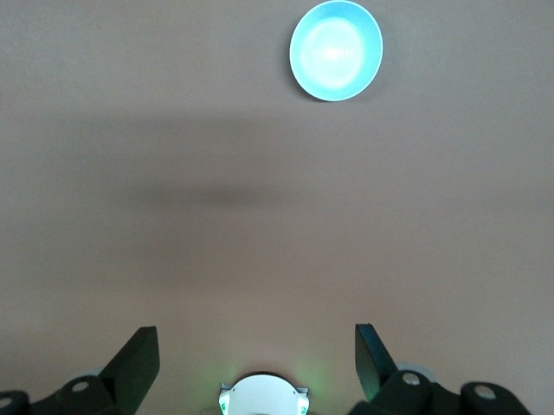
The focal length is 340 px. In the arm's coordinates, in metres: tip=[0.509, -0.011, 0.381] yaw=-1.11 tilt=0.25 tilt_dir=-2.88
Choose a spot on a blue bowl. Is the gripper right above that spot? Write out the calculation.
Blue bowl: pixel (338, 39)
Going straight down, the gripper lands at: (281, 160)
Gap right in the image ≈ 0.080 m
Gap up in the image ≈ 0.172 m
Image right, in the arm's axes = (cos(yaw), sin(yaw)) = (cos(-1.11), sin(-1.11)) = (0.445, -0.896)
Image up, in the arm's axes = (-sin(yaw), cos(yaw)) = (0.896, 0.445)
Move = gap right × image right + gap up × image up = 0.080 × (0.445, -0.896) + 0.172 × (0.896, 0.445) = (0.190, 0.005) m
Goal = tip + move = (0.509, -0.011) + (0.190, 0.005) = (0.699, -0.006) m
Distance to move = √(0.190² + 0.005²) = 0.190 m
Lined up (within 0.02 m)? 0.190 ≥ 0.02, so no
